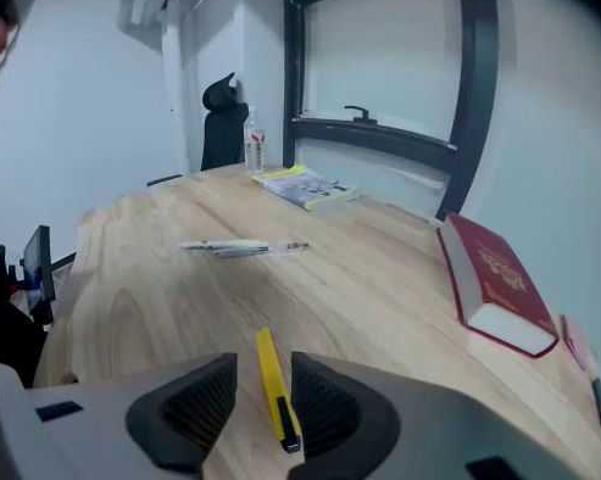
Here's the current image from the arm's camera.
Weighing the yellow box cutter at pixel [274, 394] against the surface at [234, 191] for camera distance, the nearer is the yellow box cutter at pixel [274, 394].
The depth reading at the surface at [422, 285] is 24 cm.
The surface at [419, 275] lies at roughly 26 cm from the camera.
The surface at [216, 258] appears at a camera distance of 24 cm.
